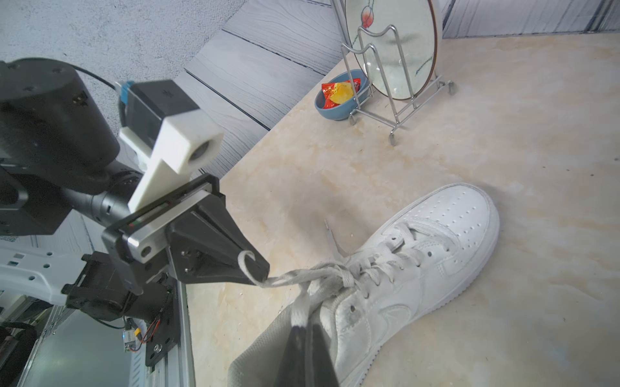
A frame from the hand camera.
Input: Report the depth value at the surface at (x=304, y=171). Measure in inches. Leave out the unit.
Output: 17.1
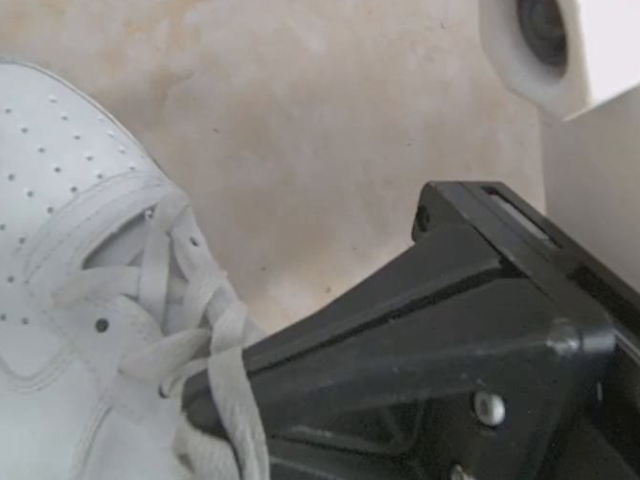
Input: Report the depth value at the surface at (x=231, y=51). Measure in inches. Leave out the unit.
Output: 12.3
